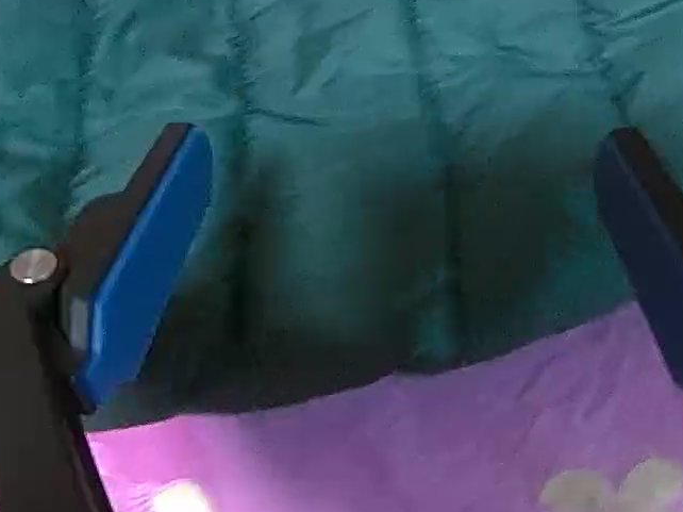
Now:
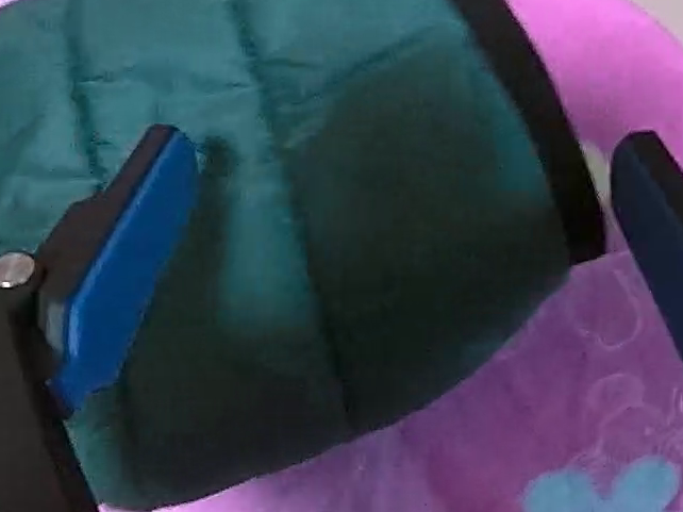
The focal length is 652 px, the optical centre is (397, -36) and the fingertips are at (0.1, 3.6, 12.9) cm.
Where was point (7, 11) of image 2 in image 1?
out of view
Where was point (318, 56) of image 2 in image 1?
out of view
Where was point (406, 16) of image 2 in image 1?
out of view
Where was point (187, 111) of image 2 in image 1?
[517, 20]
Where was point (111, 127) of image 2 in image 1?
[441, 28]
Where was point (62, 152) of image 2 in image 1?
[385, 44]
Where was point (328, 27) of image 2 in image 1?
out of view
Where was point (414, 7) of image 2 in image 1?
out of view
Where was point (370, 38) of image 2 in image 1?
out of view
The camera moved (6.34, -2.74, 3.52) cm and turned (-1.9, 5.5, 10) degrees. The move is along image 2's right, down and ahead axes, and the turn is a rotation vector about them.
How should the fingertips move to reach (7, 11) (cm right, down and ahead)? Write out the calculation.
Match in image 1: out of view, so can't triangulate
Estimated depth ≈ 16.7 cm
Right of the camera ≈ -11.4 cm
Down from the camera ≈ 1.4 cm
Offset = (right, down, depth) − fingertips = (-11.4, 1.4, 16.7) − (0.1, 3.6, 12.9) = (-11.5, -2.2, 3.8) cm
Would the fingertips close on that exact spot? no
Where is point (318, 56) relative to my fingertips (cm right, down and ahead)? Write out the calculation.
Match in image 1: out of view, so can't triangulate
Estimated depth ≈ 13.7 cm
Right of the camera = (x − centre x) × depth ÷ focal length = (318 − 397) × 13.7 ÷ 652 = -1.7 cm
Down from the camera = (y − centre y) × depth ÷ focal length = (56 − (-36)) × 13.7 ÷ 652 = 1.9 cm
Offset = (right, down, depth) − fingertips = (-1.7, 1.9, 13.7) − (0.1, 3.6, 12.9) = (-1.8, -1.7, 0.8) cm
Would the fingertips close on that exact spot? maybe
